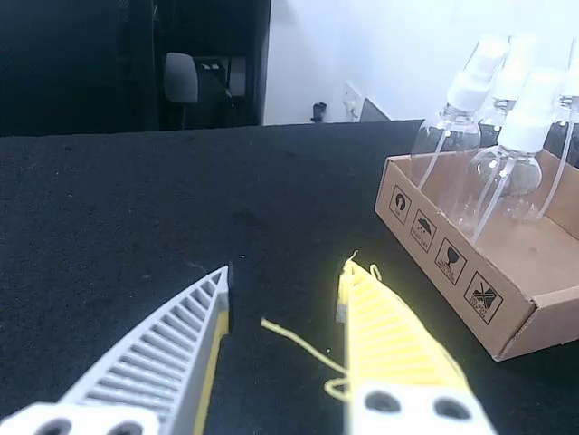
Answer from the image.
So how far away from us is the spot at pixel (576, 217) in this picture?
Approx. 12.8 inches
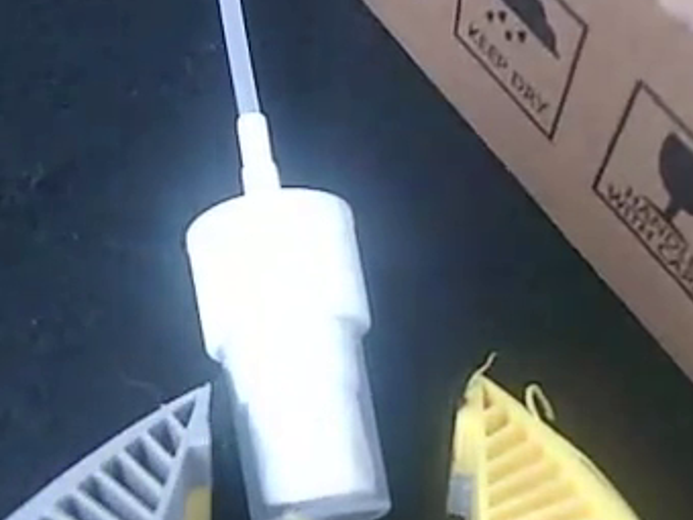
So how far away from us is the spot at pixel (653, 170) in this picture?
Approx. 4.2 inches
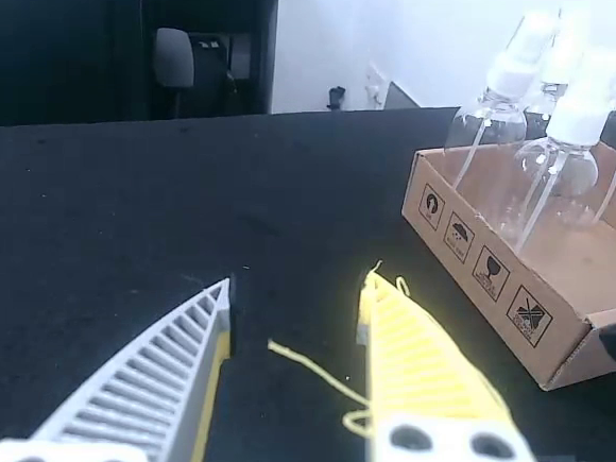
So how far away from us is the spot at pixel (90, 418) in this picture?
Approx. 3.0 inches
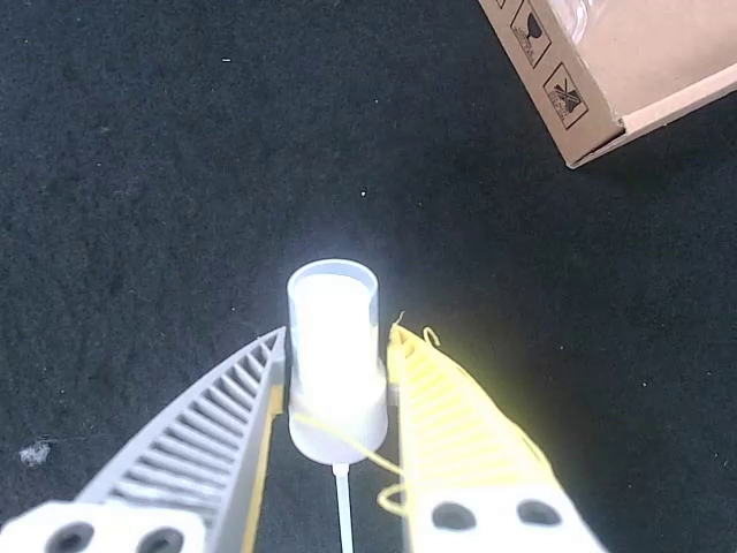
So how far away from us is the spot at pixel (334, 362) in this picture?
Approx. 4.7 inches
